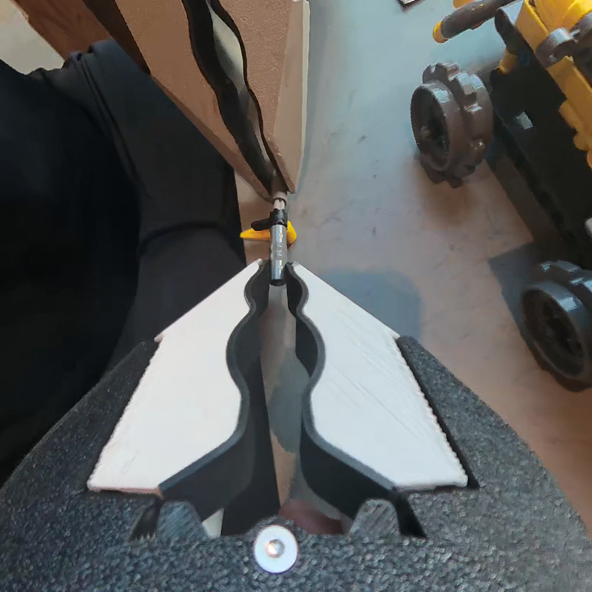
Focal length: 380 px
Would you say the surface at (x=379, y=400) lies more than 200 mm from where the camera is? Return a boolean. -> False
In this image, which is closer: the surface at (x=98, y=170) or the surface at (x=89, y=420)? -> The surface at (x=89, y=420).
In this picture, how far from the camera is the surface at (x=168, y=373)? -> Somewhere near 84 mm.
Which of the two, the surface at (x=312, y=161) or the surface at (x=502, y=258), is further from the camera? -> The surface at (x=312, y=161) is the farther one.
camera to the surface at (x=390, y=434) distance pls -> Approximately 73 mm.
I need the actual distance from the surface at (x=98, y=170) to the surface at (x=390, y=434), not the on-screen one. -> The distance is about 295 mm.
